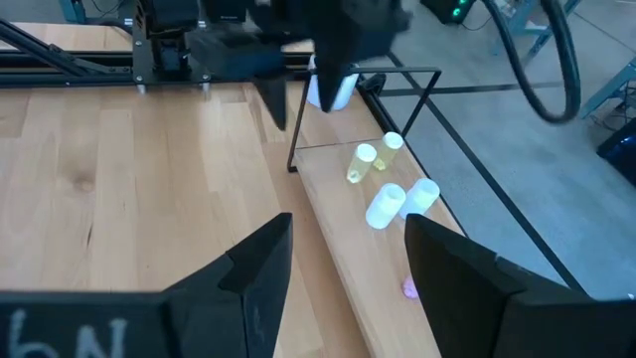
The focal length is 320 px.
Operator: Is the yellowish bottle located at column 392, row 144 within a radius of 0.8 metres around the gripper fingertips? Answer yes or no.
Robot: yes
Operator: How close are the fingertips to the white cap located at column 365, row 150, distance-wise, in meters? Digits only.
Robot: 0.329
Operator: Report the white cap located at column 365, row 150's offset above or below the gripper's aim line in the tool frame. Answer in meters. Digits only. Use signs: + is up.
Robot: -0.064
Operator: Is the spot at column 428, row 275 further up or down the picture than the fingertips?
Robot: down
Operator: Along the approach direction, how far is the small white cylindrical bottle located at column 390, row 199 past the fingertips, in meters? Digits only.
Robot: 0.259
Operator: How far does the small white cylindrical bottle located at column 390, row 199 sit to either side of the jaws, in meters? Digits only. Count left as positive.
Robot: -0.077
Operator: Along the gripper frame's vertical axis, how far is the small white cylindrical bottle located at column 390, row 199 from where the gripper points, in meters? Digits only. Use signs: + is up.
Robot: -0.108
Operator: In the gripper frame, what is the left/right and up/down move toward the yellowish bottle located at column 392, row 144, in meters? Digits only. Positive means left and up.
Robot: (-0.095, -0.063)
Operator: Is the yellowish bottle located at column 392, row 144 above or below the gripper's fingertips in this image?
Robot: above
